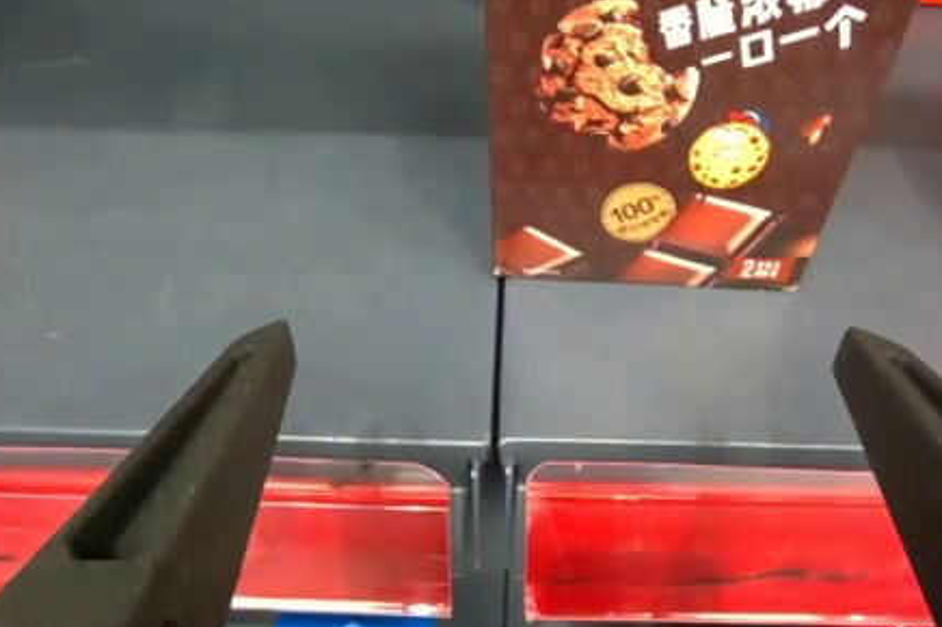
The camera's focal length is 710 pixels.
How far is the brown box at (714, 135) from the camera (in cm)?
17.9
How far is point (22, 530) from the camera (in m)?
0.182
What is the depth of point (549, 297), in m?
0.216
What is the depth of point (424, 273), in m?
0.220
